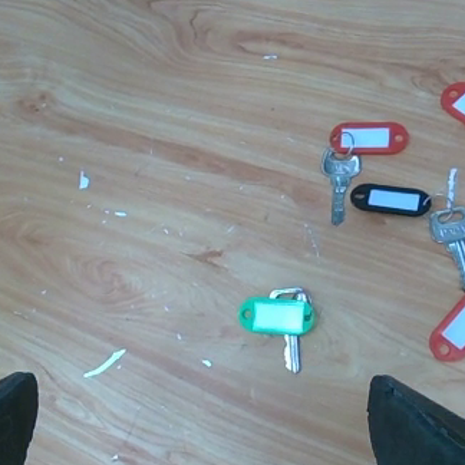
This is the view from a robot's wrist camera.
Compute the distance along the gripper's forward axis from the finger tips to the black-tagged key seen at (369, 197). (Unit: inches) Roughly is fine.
8 inches.
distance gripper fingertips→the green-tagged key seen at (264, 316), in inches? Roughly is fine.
8 inches.
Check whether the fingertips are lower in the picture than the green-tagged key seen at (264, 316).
Yes.
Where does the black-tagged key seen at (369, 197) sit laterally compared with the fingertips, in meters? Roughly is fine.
0.10 meters to the right.
